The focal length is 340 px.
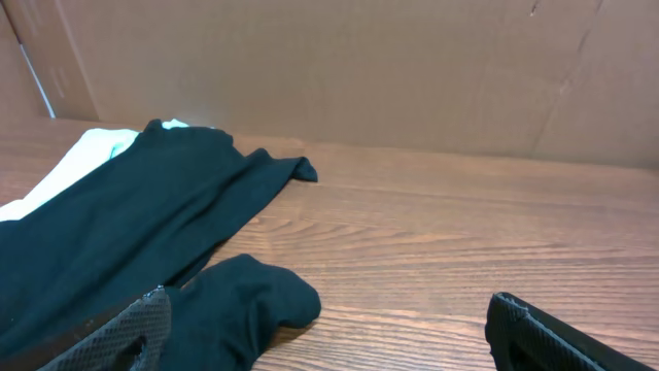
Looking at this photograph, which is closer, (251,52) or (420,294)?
(420,294)

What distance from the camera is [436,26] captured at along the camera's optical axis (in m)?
0.504

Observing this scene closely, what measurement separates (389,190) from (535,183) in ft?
0.833

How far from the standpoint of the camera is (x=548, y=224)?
0.442 m

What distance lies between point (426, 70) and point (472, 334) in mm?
408

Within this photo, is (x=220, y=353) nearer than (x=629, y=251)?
Yes

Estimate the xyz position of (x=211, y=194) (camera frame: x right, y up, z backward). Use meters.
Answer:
(-0.139, -0.009, -0.390)

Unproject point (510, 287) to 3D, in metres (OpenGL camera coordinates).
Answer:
(0.183, -0.102, -0.337)

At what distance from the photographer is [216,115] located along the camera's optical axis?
600 millimetres

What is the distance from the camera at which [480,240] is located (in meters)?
0.399

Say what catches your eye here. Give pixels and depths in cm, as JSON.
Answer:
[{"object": "brown cardboard wall", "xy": [359, 71], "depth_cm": 54.6}, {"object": "black cloth", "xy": [154, 227], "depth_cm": 32.4}]

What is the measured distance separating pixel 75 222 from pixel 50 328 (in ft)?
0.386

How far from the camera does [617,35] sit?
0.510 metres

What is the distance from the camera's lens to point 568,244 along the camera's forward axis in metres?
0.405

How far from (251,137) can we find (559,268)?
0.497 m

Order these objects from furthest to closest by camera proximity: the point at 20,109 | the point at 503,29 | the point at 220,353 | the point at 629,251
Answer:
the point at 20,109, the point at 503,29, the point at 629,251, the point at 220,353

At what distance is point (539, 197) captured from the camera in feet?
1.643

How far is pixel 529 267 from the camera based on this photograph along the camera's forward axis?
36.4cm
